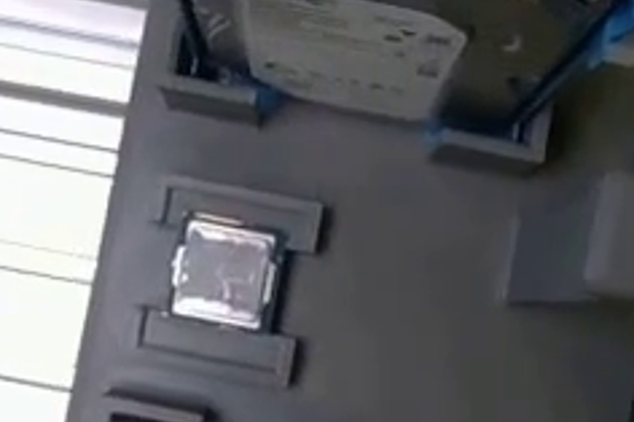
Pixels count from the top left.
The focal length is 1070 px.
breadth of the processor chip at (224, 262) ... 3.5 centimeters
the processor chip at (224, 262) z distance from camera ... 36.0 centimeters
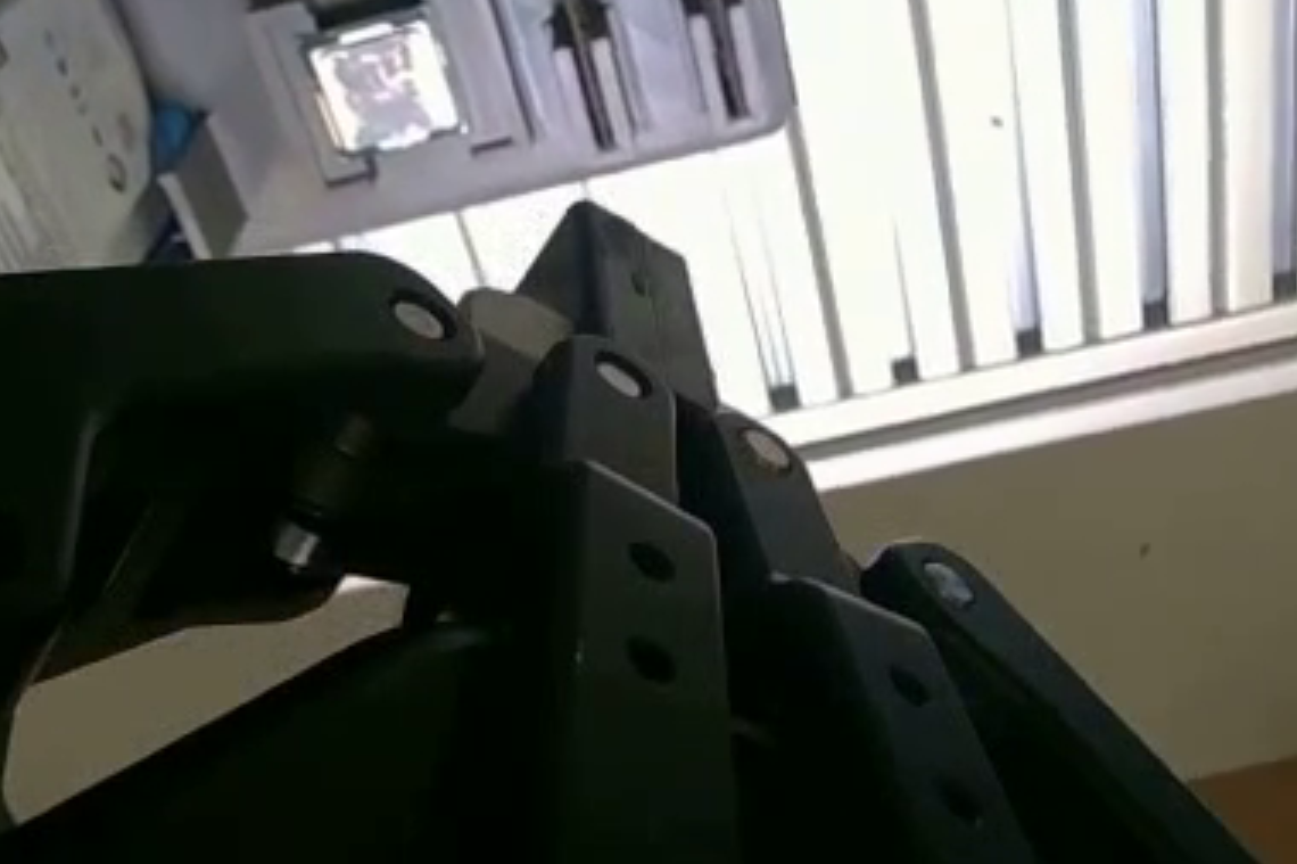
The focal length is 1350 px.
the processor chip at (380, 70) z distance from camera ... 35.8 centimeters
